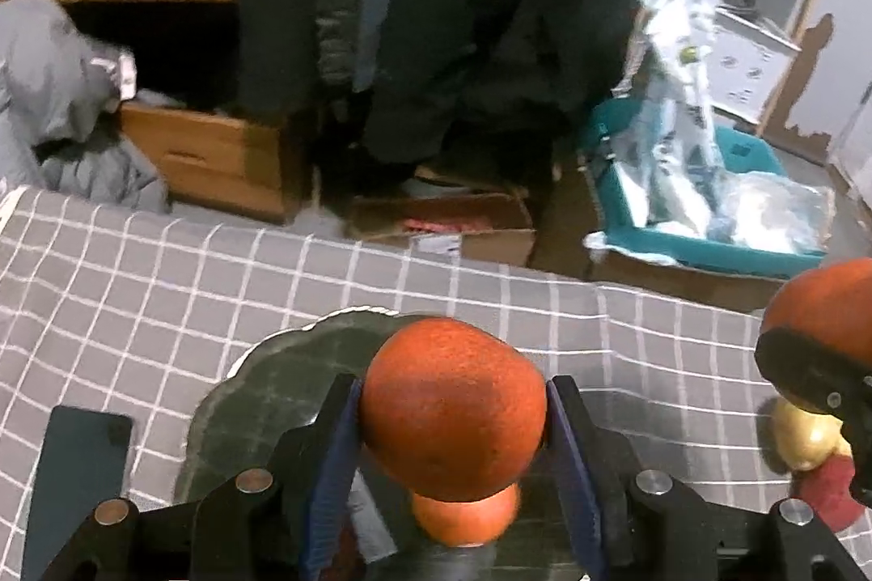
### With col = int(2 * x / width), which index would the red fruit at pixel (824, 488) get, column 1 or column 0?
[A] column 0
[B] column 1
[B] column 1

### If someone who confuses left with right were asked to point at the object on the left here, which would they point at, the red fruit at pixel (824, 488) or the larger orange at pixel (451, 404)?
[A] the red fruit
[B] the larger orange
[A] the red fruit

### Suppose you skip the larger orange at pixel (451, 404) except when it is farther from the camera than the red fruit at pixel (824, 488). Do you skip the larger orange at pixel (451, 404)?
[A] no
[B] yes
[B] yes

